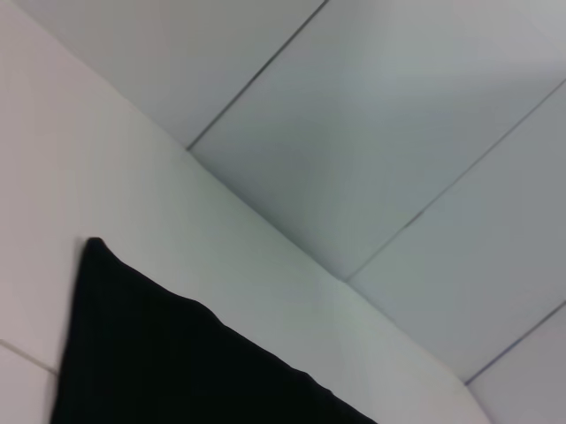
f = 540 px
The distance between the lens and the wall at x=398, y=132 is 836 mm.
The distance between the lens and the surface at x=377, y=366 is 743 mm.
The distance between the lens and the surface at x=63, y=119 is 551 mm.
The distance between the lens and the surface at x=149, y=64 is 738 mm.
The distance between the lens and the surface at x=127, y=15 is 706 mm.
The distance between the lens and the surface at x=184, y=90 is 762 mm.
